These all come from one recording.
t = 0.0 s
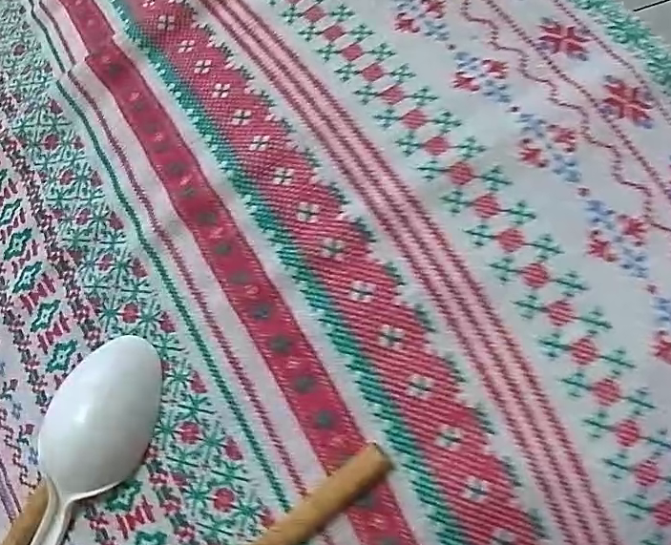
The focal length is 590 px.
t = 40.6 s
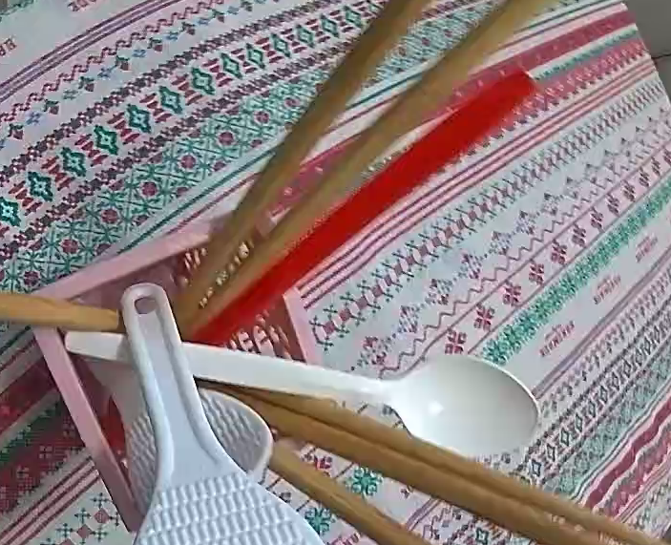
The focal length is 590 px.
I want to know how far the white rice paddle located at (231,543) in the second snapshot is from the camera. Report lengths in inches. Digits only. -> 4.4
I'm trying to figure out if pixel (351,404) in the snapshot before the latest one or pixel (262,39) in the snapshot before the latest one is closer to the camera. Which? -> pixel (351,404) in the snapshot before the latest one
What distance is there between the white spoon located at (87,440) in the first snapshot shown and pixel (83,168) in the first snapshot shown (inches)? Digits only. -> 4.0
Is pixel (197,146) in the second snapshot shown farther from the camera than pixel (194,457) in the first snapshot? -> Yep.
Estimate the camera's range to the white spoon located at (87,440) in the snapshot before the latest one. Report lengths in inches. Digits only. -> 6.4
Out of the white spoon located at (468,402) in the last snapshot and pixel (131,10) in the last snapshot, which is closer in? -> white spoon located at (468,402) in the last snapshot
